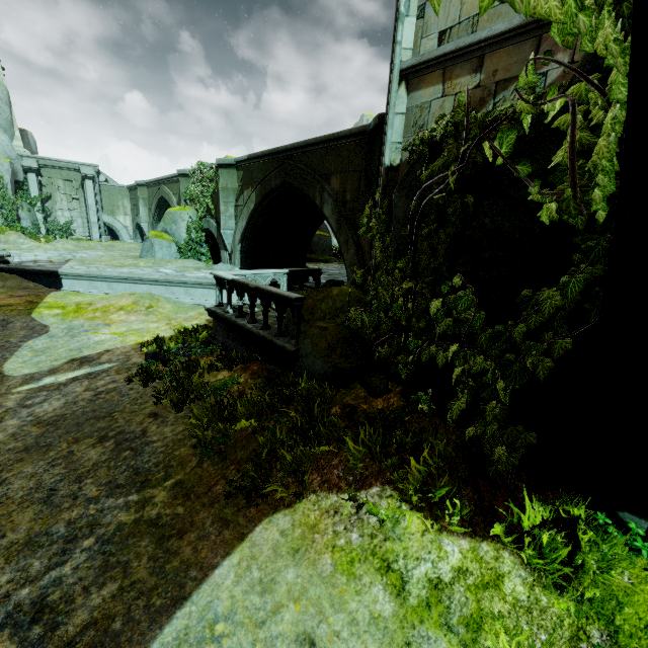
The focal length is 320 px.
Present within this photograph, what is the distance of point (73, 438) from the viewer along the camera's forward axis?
5047 mm

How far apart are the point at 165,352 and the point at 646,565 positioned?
28.6 ft

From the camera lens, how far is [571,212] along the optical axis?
2.41 m

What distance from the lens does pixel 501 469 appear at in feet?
11.5

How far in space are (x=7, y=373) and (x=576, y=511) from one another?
34.6ft

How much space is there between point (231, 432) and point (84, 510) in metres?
1.84

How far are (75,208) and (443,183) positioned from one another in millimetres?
32065

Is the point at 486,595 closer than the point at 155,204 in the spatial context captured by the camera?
Yes

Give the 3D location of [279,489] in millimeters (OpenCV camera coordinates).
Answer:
(-504, 1894, 3707)

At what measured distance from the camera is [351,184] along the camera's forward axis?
9680 millimetres

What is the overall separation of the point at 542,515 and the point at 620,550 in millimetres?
613

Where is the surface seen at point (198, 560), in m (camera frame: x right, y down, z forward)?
(-1.22, 2.30, 3.15)

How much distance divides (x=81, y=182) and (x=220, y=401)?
3048 cm

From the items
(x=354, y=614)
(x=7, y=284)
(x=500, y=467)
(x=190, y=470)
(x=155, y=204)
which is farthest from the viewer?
(x=155, y=204)

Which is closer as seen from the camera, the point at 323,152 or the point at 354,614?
the point at 354,614

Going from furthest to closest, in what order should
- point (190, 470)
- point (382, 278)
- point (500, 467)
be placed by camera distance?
point (382, 278)
point (190, 470)
point (500, 467)

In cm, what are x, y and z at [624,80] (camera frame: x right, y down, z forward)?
(204, -165, 220)

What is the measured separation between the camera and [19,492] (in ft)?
13.3

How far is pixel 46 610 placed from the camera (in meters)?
2.82

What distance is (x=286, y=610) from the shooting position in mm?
2770

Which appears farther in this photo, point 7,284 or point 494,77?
point 7,284

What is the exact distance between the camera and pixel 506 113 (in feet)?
12.3

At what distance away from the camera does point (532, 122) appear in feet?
11.5
